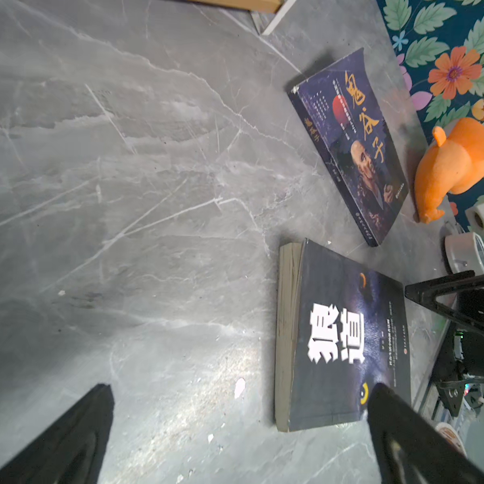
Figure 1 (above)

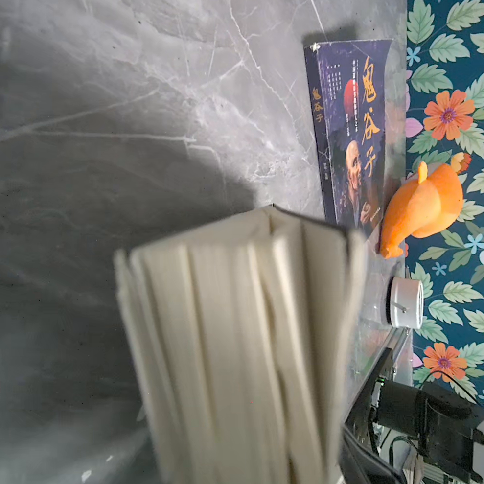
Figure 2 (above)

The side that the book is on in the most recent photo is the right.
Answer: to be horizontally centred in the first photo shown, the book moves left.
